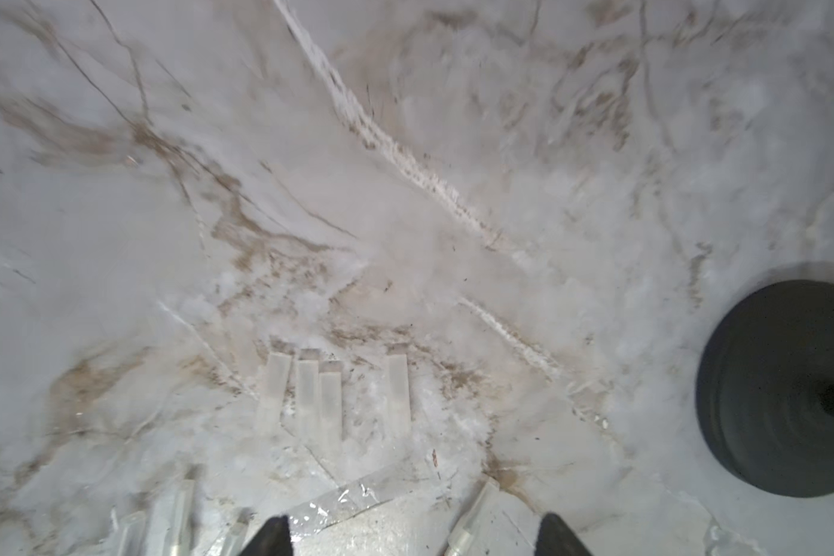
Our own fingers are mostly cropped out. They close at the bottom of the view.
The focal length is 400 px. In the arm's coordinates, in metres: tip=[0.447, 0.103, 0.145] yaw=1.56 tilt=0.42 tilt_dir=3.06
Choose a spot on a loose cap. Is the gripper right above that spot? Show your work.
Loose cap: at (332, 408)
Going straight down, the gripper lands at: (409, 397)
Error right in the picture ≈ -0.043 m
Error up in the picture ≈ -0.004 m
Picture right, in the arm's axes = (cos(yaw), sin(yaw)) = (cos(1.56), sin(1.56)) = (0.011, 1.000)
Picture up, in the arm's axes = (-sin(yaw), cos(yaw)) = (-1.000, 0.011)
Move = error right × picture right + error up × picture up = -0.043 × (0.011, 1.000) + (-0.004) × (-1.000, 0.011) = (0.004, -0.043) m
Goal = tip + move = (0.447, 0.103) + (0.004, -0.043) = (0.451, 0.060) m
Distance to move = √(0.004² + (-0.043)²) = 0.043 m
Lined up (within 0.02 m)? 0.043 ≥ 0.02, so no
